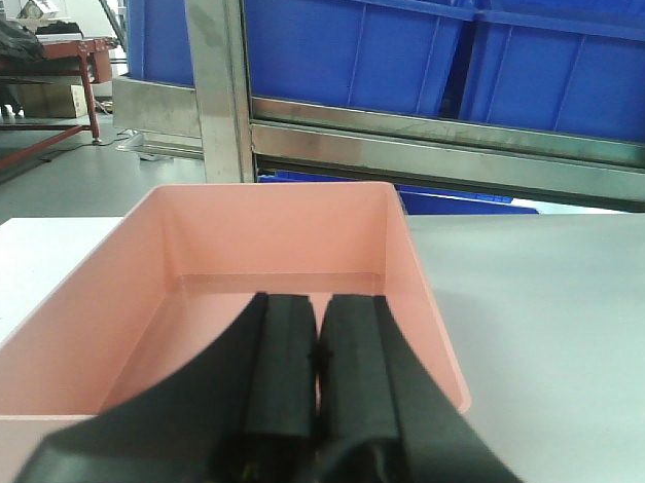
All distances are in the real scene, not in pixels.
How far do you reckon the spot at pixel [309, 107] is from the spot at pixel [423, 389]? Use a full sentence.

Measured in 3D, the distance from the spot at pixel [309, 107] to the spot at pixel [423, 389] is 63.4 cm.

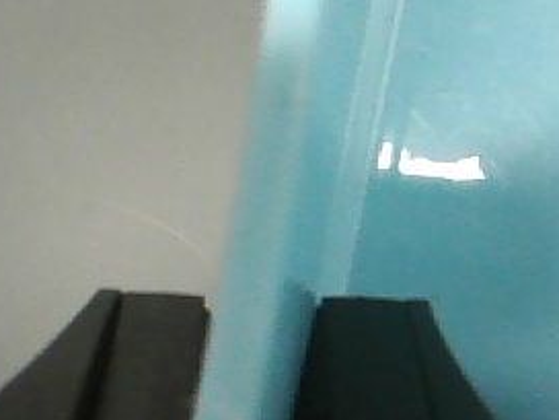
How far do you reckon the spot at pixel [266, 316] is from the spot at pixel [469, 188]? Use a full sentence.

Measured in 3D, the distance from the spot at pixel [266, 316] to the spot at pixel [469, 188] is 10.0 cm.

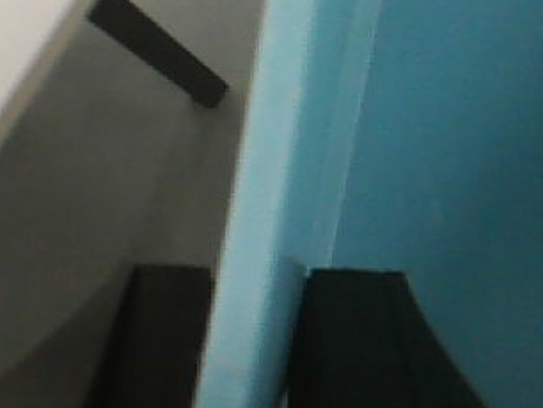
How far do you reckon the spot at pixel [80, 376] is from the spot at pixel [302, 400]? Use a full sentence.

Measured in 3D, the distance from the spot at pixel [80, 376] to the spot at pixel [302, 400] is 2.4 cm.

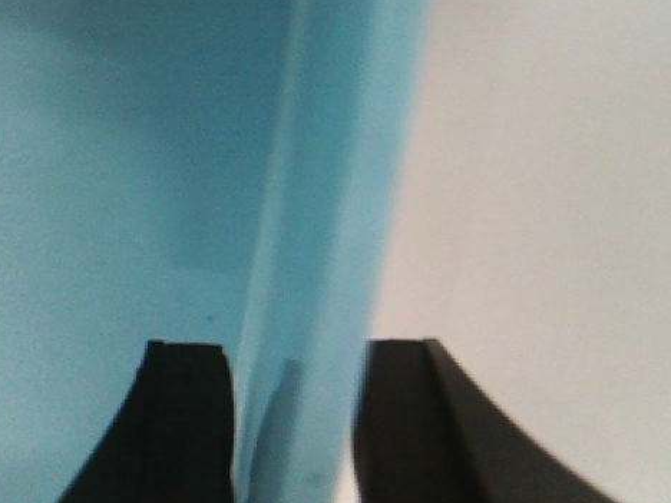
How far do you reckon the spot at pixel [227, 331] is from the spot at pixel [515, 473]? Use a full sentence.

Measured in 3D, the distance from the spot at pixel [227, 331] to the spot at pixel [515, 473] is 11.9 cm.

